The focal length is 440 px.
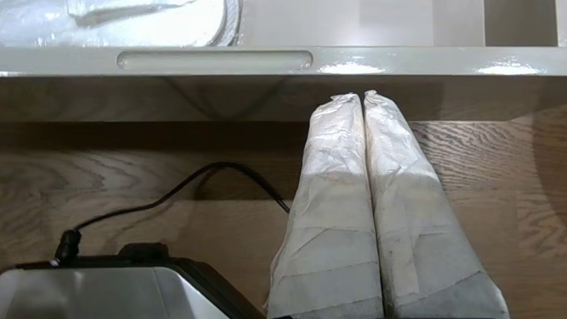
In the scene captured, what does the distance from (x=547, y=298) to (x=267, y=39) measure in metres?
0.71

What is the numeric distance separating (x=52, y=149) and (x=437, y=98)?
31.95 inches

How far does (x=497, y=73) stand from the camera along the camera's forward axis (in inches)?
10.38

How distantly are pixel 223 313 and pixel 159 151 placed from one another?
0.39 m

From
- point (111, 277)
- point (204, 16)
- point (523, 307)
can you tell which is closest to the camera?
point (204, 16)

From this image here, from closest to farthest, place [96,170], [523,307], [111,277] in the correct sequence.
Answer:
[111,277]
[523,307]
[96,170]

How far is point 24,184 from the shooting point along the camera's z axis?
909 mm

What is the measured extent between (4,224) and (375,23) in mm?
829

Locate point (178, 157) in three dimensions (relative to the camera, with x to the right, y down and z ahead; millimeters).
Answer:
(-202, -5, 879)

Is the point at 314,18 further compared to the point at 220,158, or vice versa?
the point at 220,158

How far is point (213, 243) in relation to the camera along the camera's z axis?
0.86 meters

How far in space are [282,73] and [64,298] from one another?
0.52 meters

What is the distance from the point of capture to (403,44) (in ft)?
1.49

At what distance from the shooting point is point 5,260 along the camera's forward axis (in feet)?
2.97

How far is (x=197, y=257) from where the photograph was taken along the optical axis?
863 millimetres

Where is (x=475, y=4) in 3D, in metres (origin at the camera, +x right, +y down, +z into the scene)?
(0.208, -0.168, 0.447)

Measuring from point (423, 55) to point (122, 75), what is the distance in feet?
0.63

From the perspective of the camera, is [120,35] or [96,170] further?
[96,170]

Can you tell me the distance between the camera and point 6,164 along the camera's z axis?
0.92 meters

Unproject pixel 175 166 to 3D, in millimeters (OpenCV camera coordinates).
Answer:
(-207, 12, 878)

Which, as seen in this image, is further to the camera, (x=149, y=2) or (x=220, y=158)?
(x=220, y=158)

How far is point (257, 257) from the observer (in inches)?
33.45

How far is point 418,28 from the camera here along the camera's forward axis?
0.45 metres
